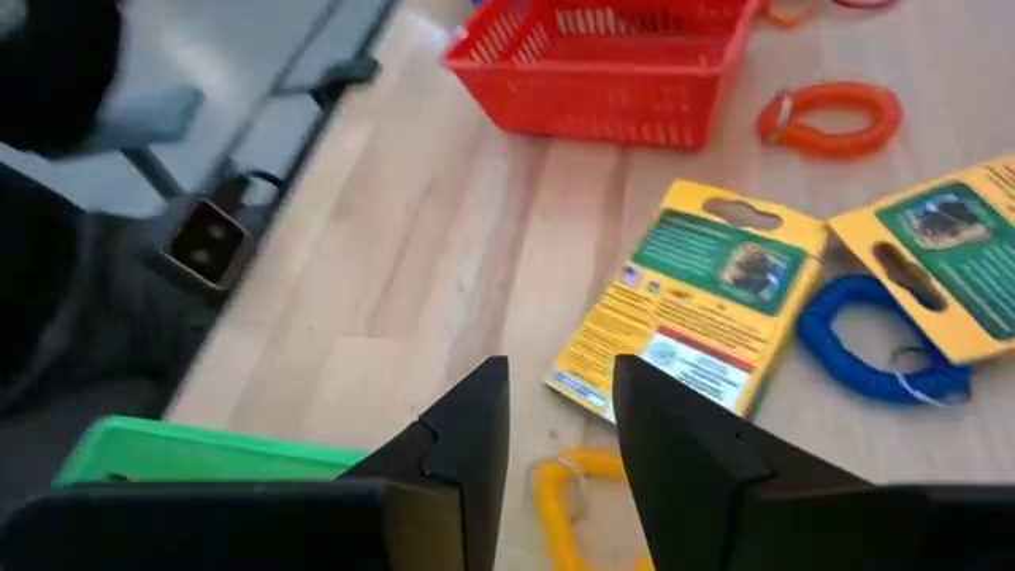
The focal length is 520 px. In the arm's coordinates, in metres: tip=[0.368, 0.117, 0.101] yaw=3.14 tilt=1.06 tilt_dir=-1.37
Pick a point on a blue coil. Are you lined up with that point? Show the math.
Blue coil: at (873, 343)
Going straight down, the gripper lands at: (632, 502)
Error right in the picture ≈ 0.094 m
Error up in the picture ≈ 0.045 m
Picture right, in the arm's axes = (cos(yaw), sin(yaw)) = (cos(3.14), sin(3.14)) = (-1.000, 0.002)
Picture up, in the arm's axes = (-sin(yaw), cos(yaw)) = (-0.002, -1.000)
Move = error right * picture right + error up * picture up = 0.094 * (-1.000, 0.002) + 0.045 * (-0.002, -1.000) = (-0.094, -0.045) m
Target = tip + move = (0.368, 0.117) + (-0.094, -0.045) = (0.274, 0.072) m
Length of the move = sqrt((-0.094)^2 + (-0.045)^2) = 0.104 m
Lined up (within 0.02 m)? 0.104 >= 0.02, so no
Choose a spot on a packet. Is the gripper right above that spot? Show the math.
Packet: at (689, 318)
Going straight down, the gripper lands at: (632, 502)
Error right in the picture ≈ 0.034 m
Error up in the picture ≈ 0.061 m
Picture right, in the arm's axes = (cos(yaw), sin(yaw)) = (cos(3.14), sin(3.14)) = (-1.000, 0.002)
Picture up, in the arm's axes = (-sin(yaw), cos(yaw)) = (-0.002, -1.000)
Move = error right * picture right + error up * picture up = 0.034 * (-1.000, 0.002) + 0.061 * (-0.002, -1.000) = (-0.034, -0.061) m
Target = tip + move = (0.368, 0.117) + (-0.034, -0.061) = (0.334, 0.056) m
Length of the move = sqrt((-0.034)^2 + (-0.061)^2) = 0.070 m
Lined up (within 0.02 m)? 0.070 >= 0.02, so no
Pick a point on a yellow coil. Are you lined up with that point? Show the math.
Yellow coil: at (559, 486)
Going straight down, the gripper lands at: (632, 502)
Error right in the picture ≈ -0.025 m
Error up in the picture ≈ 0.007 m
Picture right, in the arm's axes = (cos(yaw), sin(yaw)) = (cos(3.14), sin(3.14)) = (-1.000, 0.002)
Picture up, in the arm's axes = (-sin(yaw), cos(yaw)) = (-0.002, -1.000)
Move = error right * picture right + error up * picture up = -0.025 * (-1.000, 0.002) + 0.007 * (-0.002, -1.000) = (0.025, -0.007) m
Target = tip + move = (0.368, 0.117) + (0.025, -0.007) = (0.393, 0.110) m
Length of the move = sqrt(0.025^2 + (-0.007)^2) = 0.026 m
Lined up (within 0.02 m)? 0.026 >= 0.02, so no
